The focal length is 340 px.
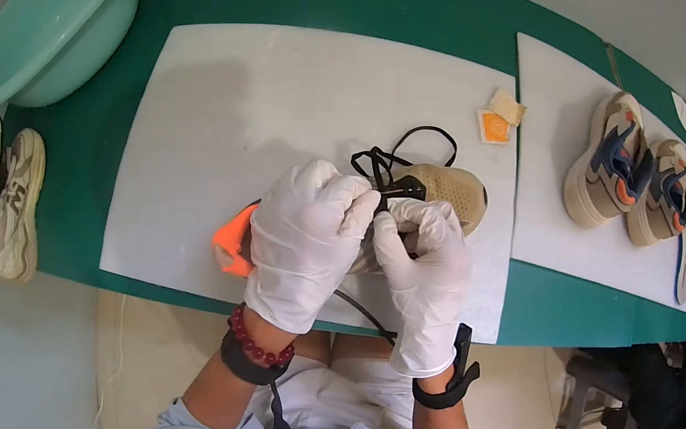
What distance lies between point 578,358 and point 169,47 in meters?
1.448

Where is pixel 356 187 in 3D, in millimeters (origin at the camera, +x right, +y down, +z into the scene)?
(10, -22, 265)

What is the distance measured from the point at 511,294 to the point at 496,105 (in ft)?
0.810

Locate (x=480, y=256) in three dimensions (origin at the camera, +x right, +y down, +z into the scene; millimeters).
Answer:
(165, 47, 377)

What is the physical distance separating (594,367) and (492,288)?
0.937 m

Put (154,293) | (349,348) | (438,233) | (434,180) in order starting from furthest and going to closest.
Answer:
(349,348) → (154,293) → (434,180) → (438,233)

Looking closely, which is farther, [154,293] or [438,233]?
[154,293]

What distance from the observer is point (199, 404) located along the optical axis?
26.1cm

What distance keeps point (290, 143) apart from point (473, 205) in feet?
0.713

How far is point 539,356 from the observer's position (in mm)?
1042

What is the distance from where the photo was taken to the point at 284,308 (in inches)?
9.36

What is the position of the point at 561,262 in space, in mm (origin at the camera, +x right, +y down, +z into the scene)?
(296, 56, 381)

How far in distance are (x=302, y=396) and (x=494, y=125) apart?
1.556ft

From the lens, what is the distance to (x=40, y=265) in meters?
0.353

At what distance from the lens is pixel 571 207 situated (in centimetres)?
37.1

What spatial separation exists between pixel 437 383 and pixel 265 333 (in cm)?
17.1

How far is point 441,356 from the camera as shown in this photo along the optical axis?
27.7 cm

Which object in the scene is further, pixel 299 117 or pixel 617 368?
pixel 617 368

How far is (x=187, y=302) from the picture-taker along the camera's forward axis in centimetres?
36.7

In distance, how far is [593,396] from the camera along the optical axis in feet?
3.407

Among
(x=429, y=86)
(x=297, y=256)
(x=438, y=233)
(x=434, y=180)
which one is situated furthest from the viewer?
(x=429, y=86)

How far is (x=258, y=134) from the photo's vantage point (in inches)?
15.33

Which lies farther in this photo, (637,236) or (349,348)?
(349,348)
